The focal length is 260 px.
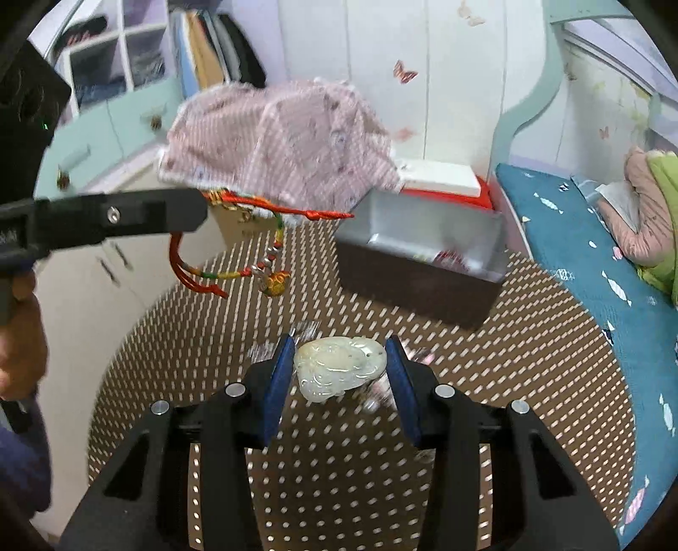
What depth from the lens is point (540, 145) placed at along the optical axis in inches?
37.98

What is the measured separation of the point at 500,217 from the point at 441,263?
10.2 cm

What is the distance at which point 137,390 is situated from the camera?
187mm

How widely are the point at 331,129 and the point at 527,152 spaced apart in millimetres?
1068

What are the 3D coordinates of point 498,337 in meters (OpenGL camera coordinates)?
(0.144, -0.055, -0.201)

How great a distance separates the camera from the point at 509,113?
92.8cm

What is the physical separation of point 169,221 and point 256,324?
0.175 m

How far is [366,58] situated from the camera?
3.203ft

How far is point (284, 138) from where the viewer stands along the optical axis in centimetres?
67.3

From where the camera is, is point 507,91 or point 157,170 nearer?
point 157,170

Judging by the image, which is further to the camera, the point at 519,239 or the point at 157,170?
the point at 519,239

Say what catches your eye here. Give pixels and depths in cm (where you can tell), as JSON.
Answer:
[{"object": "round table", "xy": [529, 381], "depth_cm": 16.4}, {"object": "pale green jade pendant", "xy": [339, 371], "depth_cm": 11.1}, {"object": "bracelet", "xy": [271, 258]}, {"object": "dark open box", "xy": [419, 276], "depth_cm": 19.6}]

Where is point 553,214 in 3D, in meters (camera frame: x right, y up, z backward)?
(0.897, 0.260, -0.798)

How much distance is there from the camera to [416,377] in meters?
0.084

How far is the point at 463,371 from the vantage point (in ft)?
0.605

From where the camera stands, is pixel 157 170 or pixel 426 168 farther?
pixel 426 168

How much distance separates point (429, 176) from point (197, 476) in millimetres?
1295

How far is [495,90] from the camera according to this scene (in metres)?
0.885
